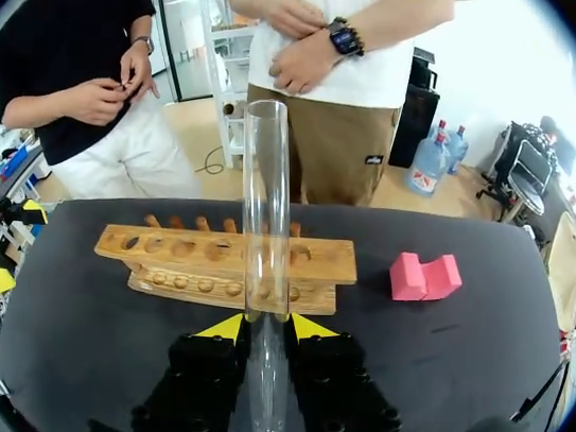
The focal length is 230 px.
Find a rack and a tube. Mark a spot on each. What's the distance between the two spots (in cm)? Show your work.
Rack: at (231, 46), depth ≈ 118.3 cm
Tube: at (267, 154), depth ≈ 9.9 cm
Offset in the image plane ≈ 138.0 cm
Depth offset = 118.3 - 9.9 = 108.4 cm
Straight-line distance = sqrt(offset in the image plane^2 + depth offset^2) = sqrt(138.0^2 + 108.4^2) = 175.5 cm
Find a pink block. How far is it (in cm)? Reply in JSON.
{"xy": [408, 283], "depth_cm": 19.4}
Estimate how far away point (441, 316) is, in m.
0.200
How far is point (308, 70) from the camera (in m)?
0.311
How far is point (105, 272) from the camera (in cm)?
24.8
